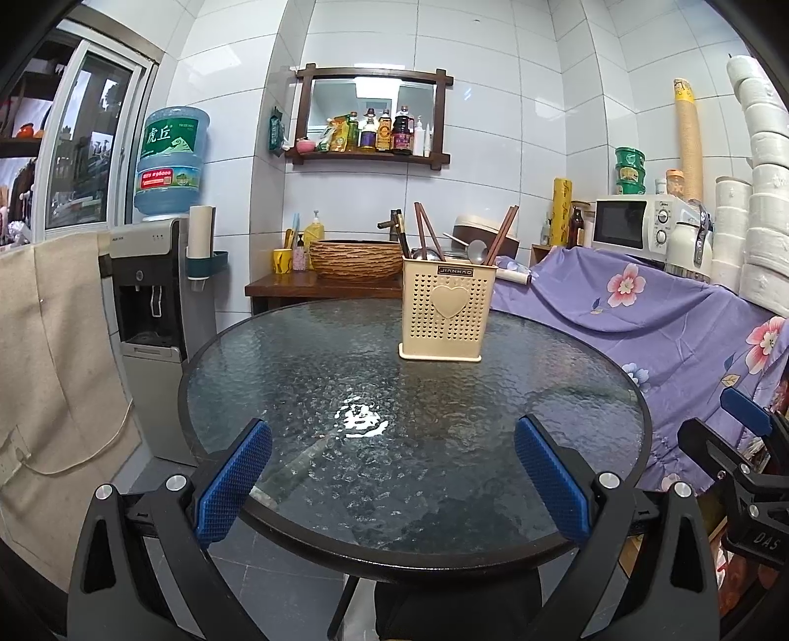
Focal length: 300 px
Would the cream perforated utensil holder @ column 445, row 297 go between two walls 200 millimetres apart? Write 1 for yes and 0 for no.
1
What's the distance from my viewpoint to the cream perforated utensil holder @ column 445, row 297?
It's 442 millimetres away.
